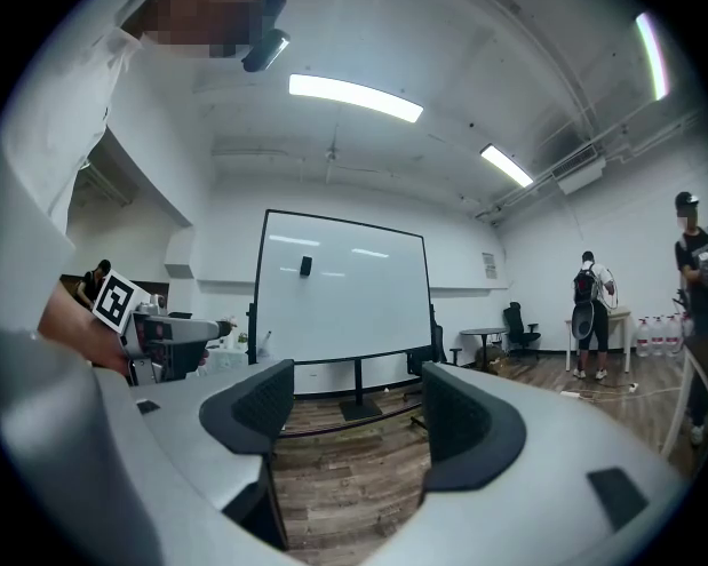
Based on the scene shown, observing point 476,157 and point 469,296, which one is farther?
point 469,296

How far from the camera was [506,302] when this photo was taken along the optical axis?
317.0cm

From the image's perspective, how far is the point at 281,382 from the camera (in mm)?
80

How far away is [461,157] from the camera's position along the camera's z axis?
211.6 cm

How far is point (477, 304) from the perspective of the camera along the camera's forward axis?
2.917 m

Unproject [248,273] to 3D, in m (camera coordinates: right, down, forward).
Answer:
(-1.322, -0.110, 1.977)

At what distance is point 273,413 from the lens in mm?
69

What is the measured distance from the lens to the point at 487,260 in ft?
10.408

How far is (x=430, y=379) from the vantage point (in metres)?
0.077

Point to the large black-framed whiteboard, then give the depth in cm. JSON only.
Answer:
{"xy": [343, 287], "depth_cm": 106.2}

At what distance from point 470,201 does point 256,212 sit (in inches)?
146.60

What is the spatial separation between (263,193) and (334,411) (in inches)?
119.67

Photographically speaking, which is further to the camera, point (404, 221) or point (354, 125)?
point (404, 221)

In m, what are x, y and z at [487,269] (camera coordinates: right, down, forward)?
(2.834, -0.277, 3.112)

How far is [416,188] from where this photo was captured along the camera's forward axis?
8.713 feet

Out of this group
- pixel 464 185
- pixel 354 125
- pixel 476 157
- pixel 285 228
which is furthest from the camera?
pixel 464 185

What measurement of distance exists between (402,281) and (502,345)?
344.8 centimetres

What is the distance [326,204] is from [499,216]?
3907mm
